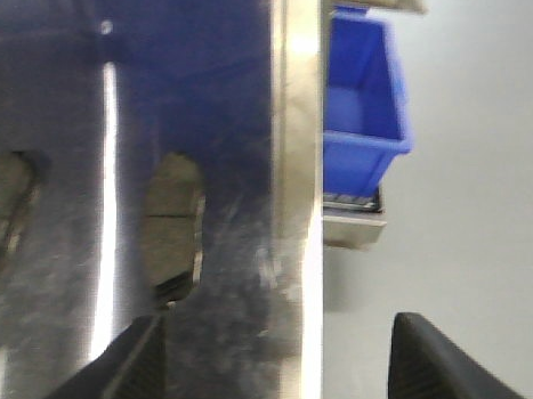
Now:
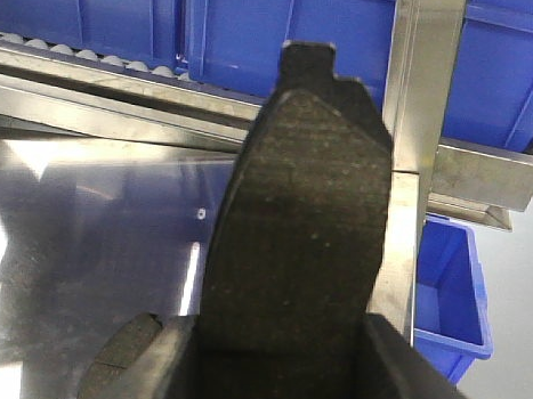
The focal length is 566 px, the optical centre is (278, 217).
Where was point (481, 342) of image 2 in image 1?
[401, 138]
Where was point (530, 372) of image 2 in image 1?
[448, 160]
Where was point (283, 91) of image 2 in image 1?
moved
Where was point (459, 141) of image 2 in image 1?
out of view
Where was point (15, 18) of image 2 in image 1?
out of view
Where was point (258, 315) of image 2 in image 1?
moved
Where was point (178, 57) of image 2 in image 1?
out of view
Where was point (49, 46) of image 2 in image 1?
out of view
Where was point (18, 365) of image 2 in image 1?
out of view
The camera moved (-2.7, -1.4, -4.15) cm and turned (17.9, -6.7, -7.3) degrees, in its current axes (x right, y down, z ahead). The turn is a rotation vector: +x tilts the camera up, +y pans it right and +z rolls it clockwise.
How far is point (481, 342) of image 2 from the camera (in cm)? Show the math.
In image 1: (401, 138)
Lens distortion: small
Without the rotation = (401, 138) rotated by (-17.9, 6.7, 7.3) degrees = (472, 338)
Shift in x = 472 - 481 = -9 px, too small to triangulate
Estimated depth: about 102.0 cm
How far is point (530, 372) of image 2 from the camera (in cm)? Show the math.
In image 1: (448, 160)
Lens distortion: small
Without the rotation = (448, 160) rotated by (-17.9, 6.7, 7.3) degrees = (523, 368)
Shift in x = 523 - 530 = -7 px, too small to triangulate
Estimated depth: about 142.7 cm
